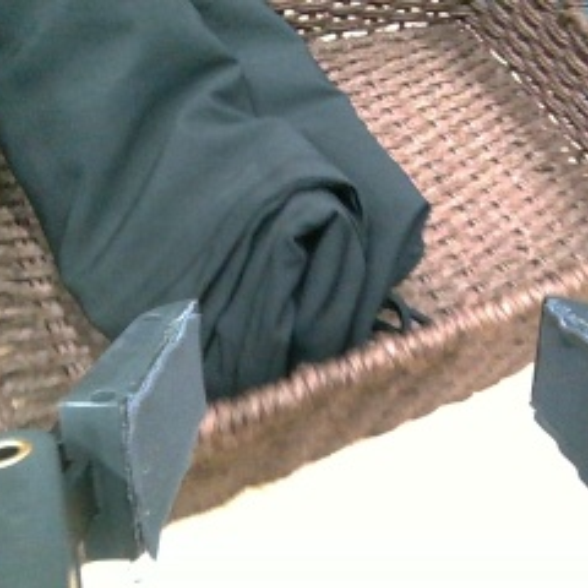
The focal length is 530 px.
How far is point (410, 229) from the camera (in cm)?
19.1
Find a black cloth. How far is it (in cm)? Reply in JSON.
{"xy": [219, 189], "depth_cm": 20.7}
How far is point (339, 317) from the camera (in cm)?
18.3
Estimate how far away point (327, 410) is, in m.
0.158
